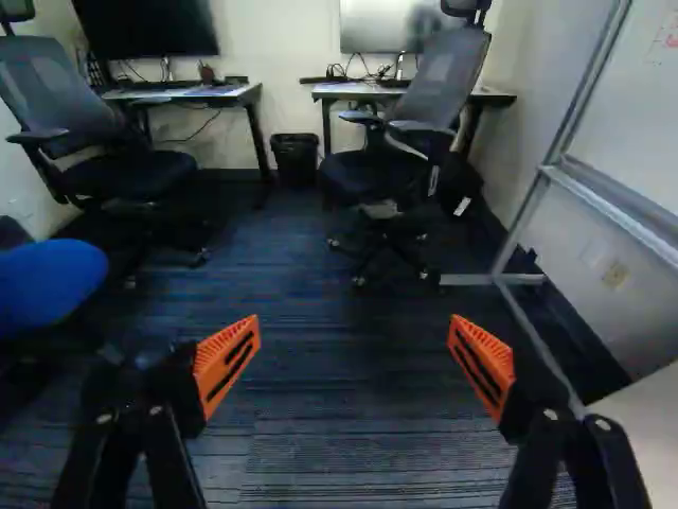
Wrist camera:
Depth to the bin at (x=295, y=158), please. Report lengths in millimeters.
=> 2009 mm
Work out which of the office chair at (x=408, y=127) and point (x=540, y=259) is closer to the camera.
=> the office chair at (x=408, y=127)
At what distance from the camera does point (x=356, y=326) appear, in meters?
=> 1.175 m
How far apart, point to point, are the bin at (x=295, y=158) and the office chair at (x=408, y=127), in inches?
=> 55.8 in
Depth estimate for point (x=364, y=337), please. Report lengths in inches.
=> 44.4 in
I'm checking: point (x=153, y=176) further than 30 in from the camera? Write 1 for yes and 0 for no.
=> 1
